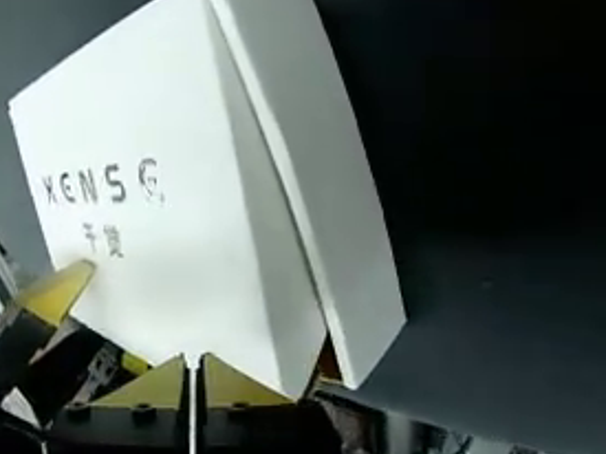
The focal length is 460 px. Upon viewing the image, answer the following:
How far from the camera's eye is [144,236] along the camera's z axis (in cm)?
16.4

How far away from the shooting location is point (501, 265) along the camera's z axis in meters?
0.144

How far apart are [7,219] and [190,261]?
1.572 ft

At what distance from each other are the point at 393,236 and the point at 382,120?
4.3 centimetres

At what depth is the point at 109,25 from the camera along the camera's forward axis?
195 mm

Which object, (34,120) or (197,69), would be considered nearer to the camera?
(197,69)

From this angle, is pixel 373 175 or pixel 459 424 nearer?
pixel 373 175

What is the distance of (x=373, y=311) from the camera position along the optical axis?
0.159 metres

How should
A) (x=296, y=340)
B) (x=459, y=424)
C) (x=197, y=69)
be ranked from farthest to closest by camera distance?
(x=459, y=424) → (x=296, y=340) → (x=197, y=69)

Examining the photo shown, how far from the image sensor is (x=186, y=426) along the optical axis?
0.077 meters

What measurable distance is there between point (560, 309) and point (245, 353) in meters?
0.106

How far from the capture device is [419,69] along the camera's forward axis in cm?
12.8

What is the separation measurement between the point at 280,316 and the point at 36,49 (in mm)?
242

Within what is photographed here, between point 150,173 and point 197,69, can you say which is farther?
point 150,173

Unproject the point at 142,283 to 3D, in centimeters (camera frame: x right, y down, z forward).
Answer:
(-6.3, 2.3, 17.7)

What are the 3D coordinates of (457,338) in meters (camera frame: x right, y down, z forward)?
(0.061, 0.043, 0.170)

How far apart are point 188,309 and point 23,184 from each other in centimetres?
33.3

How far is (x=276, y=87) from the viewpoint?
0.121 meters

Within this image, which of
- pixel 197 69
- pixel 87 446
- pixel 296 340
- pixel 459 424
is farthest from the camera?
pixel 459 424

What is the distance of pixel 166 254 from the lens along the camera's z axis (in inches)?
6.24

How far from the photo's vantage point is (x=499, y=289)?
14.9 cm

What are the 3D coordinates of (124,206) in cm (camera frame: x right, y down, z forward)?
(-6.7, -0.8, 16.6)

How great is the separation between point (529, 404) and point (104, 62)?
0.206 meters
